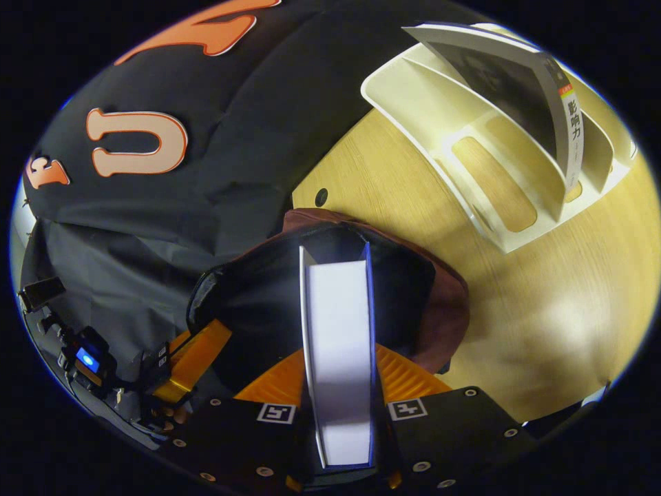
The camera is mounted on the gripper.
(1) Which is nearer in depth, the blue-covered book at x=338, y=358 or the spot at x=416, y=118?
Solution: blue-covered book at x=338, y=358
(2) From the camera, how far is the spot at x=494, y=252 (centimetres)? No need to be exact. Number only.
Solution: 23
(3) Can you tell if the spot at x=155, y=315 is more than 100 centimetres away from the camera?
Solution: No.
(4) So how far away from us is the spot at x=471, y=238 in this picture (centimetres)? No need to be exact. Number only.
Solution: 26
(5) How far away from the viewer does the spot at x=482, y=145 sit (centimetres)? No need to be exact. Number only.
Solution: 24
